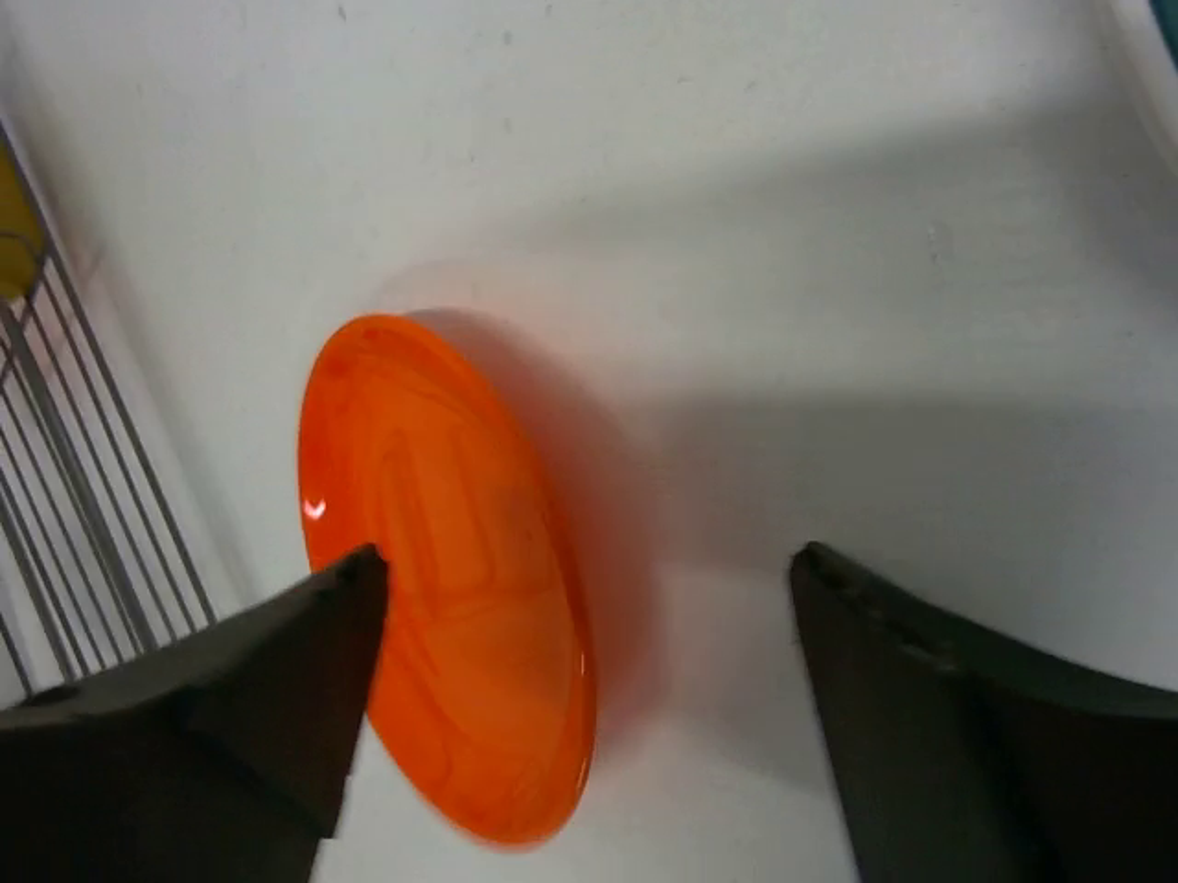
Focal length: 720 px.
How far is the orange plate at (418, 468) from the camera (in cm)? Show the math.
Real size ≈ 14.9 cm
Edges: (351, 323), (548, 835)
Size in the image = √((548 − 351)² + (835 − 323)²) = 549 px
Depth = focal length × real size ÷ size in the image = 720 × 14.9 ÷ 549 = 19.5 cm
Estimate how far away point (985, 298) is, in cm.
12.2
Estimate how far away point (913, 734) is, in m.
0.091
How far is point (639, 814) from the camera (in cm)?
20.0
